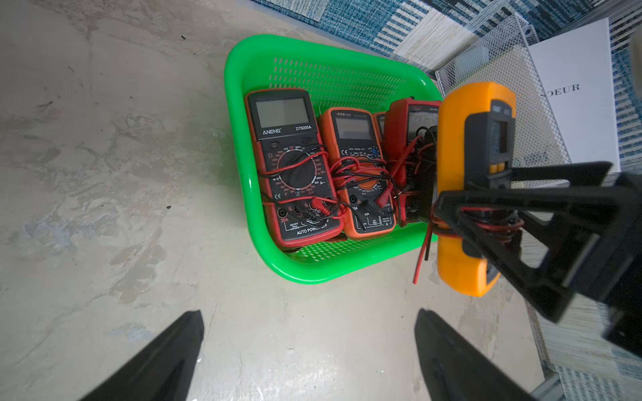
How far must the fingertips go to be at the perforated green plastic basket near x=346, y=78 in meters? 0.328 metres
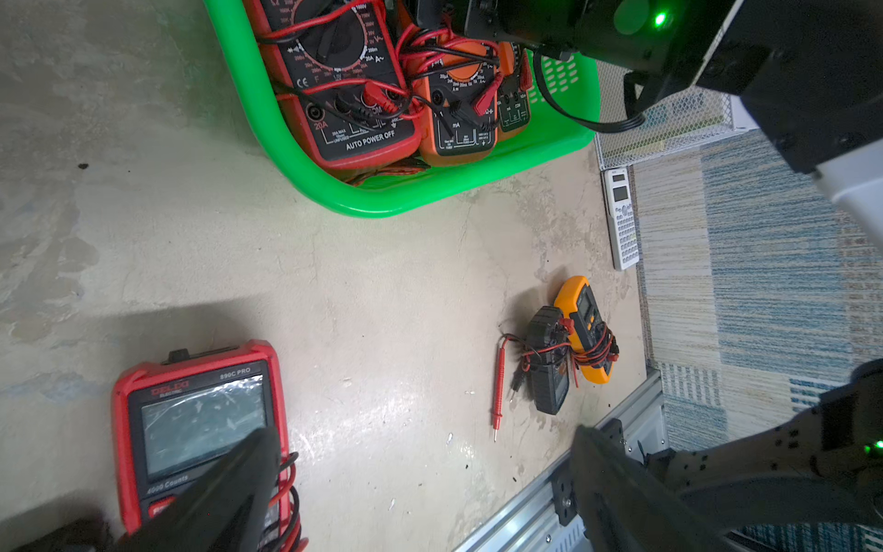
How far must the fingertips go to be at the red-and-black multimeter near x=191, y=403 in meters? 0.153 metres
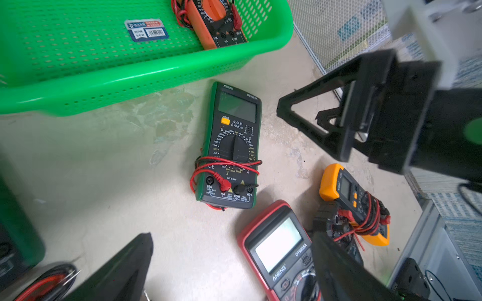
How far must the fingertips go to be at the larger green multimeter near x=231, y=142 in meters? 0.147 metres
